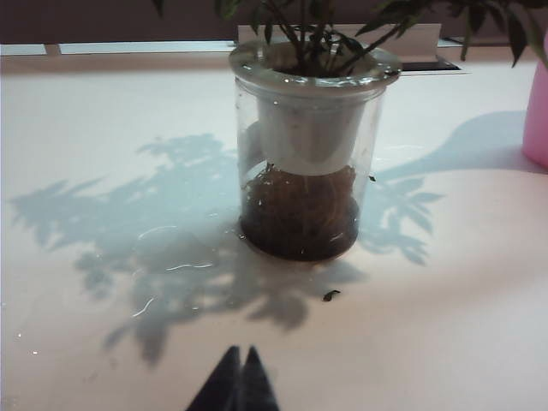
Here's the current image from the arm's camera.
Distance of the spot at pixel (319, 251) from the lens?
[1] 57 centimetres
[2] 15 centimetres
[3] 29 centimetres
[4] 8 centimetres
3
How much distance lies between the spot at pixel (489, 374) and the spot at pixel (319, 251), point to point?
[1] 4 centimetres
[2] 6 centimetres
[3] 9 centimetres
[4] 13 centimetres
4
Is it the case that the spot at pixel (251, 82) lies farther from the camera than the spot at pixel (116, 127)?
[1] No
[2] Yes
1
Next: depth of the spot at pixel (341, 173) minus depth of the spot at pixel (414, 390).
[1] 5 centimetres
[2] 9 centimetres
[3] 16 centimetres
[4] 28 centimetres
1
